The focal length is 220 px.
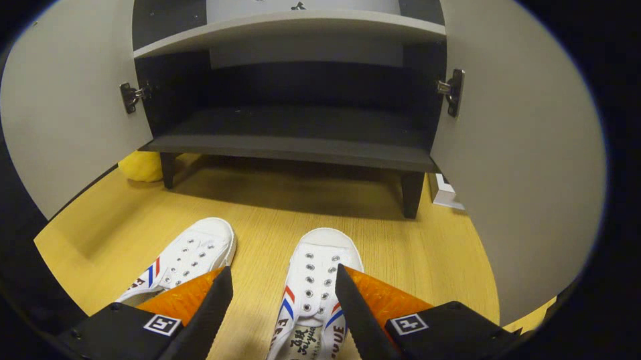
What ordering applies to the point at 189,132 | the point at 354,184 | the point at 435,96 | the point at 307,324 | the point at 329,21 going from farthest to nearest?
the point at 354,184 → the point at 189,132 → the point at 435,96 → the point at 329,21 → the point at 307,324

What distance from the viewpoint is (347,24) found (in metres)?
0.20

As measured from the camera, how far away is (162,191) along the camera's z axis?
343 mm

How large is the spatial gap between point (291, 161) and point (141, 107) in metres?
0.33

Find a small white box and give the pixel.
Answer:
(447, 193)

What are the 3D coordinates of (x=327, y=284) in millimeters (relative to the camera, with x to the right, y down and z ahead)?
(11, 118, 191)

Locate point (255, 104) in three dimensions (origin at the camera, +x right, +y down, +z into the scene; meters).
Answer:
(-0.152, -0.211, 0.471)

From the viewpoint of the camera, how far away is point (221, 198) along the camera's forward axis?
0.35m

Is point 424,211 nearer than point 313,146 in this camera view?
No

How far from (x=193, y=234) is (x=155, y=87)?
29.9cm

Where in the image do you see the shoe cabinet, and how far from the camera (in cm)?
[291, 136], 29.9 cm

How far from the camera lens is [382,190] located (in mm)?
395

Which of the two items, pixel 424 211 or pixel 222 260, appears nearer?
pixel 222 260

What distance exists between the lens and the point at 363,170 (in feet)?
1.47

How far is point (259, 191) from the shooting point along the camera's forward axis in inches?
14.57

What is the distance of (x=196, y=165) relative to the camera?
43.2 cm

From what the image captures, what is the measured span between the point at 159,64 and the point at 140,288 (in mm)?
406

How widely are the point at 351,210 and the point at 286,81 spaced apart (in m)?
0.35

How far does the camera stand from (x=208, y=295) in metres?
0.09
